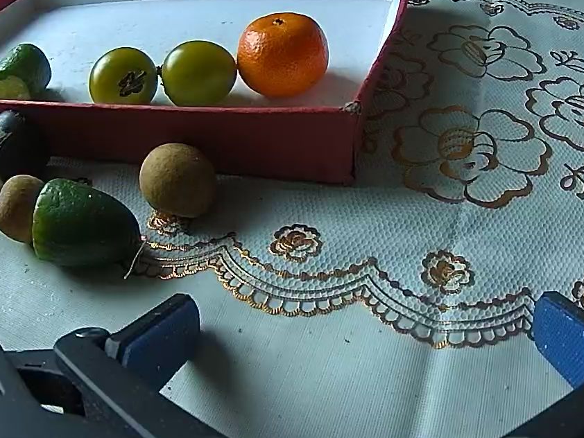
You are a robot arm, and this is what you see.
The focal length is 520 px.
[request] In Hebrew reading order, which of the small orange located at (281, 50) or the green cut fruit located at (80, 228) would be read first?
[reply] The small orange.
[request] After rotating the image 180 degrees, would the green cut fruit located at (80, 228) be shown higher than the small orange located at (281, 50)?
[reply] Yes.
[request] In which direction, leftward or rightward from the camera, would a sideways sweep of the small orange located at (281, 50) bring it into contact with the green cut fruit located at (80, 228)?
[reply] Leftward.
